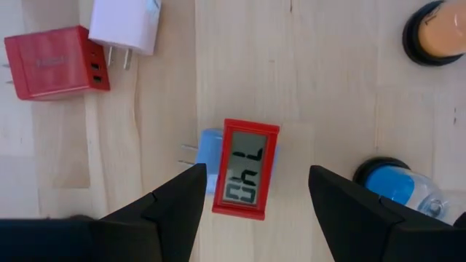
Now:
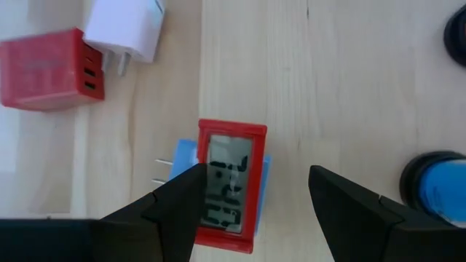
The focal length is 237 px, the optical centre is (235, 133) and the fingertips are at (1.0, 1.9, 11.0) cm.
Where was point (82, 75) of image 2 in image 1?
[90, 70]
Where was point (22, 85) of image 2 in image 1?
[35, 80]
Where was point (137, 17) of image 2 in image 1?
[137, 17]
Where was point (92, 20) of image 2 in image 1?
[95, 19]
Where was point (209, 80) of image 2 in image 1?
[205, 71]
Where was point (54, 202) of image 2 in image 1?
[75, 179]
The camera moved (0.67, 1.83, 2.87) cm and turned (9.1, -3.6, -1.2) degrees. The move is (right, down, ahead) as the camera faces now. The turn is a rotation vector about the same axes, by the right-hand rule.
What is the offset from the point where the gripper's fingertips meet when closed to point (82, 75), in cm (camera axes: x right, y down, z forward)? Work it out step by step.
In image 1: (90, 70)
Lens distortion: small
Corrected for the turn = (90, 70) rotated by (-9.1, 3.6, 1.2) degrees = (114, 108)
Disparity in y = 108 - 75 = 33 px
Pixels from centre = 108 - 133 = -25 px
Depth = (focal length · move down - pixels from centre · move ahead) / disparity = (237 · 1.83 - (-25) · 2.87) / 33 = (433.71 - (-71.75)) / 33 = 505.46 / 33 = 15.3 cm
Right of the camera = (x - centre x) · depth / focal length = (82 - 235) · 15.3 / 237 = -9.9 cm
Down from the camera = (y - centre y) · depth / focal length = (75 - 133) · 15.3 / 237 = -3.7 cm
From the fingertips = (right, down, depth) - fingertips = (-9.9, -3.7, 15.3) - (1.0, 1.9, 11.0) = (-10.9, -5.6, 4.3) cm
Would the fingertips close on that exact spot? no
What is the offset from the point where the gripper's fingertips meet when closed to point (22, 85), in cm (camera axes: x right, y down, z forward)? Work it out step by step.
In image 1: (35, 80)
Lens distortion: small
Corrected for the turn = (35, 80) rotated by (-9.1, 3.6, 1.2) degrees = (64, 116)
Disparity in x = 64 - 22 = 42 px
Pixels from centre = 64 - 235 = -171 px
Depth = (focal length · move right - pixels from centre · move ahead) / disparity = (237 · 0.67 - (-171) · 2.87) / 42 = (158.79 - (-490.77)) / 42 = 649.56 / 42 = 15.5 cm
Right of the camera ≈ -14.1 cm
Down from the camera ≈ -3.2 cm
From the fingertips = (right, down, depth) - fingertips = (-14.1, -3.2, 15.5) - (1.0, 1.9, 11.0) = (-15.1, -5.1, 4.5) cm
Would the fingertips close on that exact spot? no
